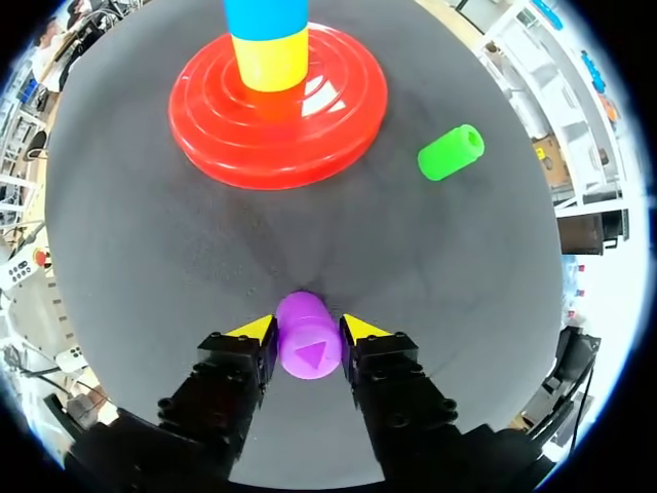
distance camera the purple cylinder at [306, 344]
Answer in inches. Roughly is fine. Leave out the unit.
3
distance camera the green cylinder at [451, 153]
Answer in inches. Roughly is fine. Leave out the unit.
4
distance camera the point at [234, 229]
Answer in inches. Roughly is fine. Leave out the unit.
5
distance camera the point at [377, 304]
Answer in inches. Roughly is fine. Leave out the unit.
6
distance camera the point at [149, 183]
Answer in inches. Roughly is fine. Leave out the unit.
5
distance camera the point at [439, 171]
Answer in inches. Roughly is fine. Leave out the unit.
5
